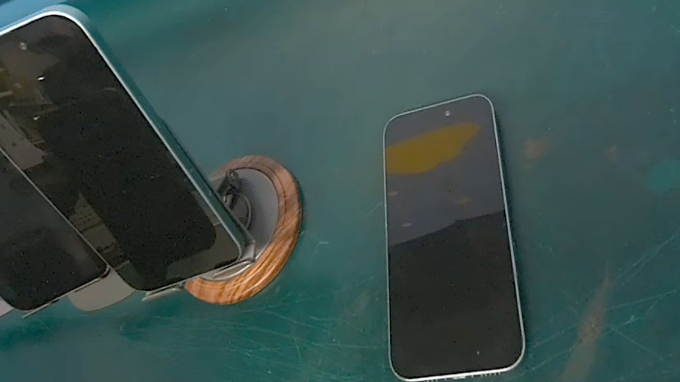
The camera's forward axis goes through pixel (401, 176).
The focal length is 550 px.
> Suppose the camera sits at the origin with axes x forward, y left, z up. Where, in millimetres, is the phone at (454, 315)?
(283, -21, -81)
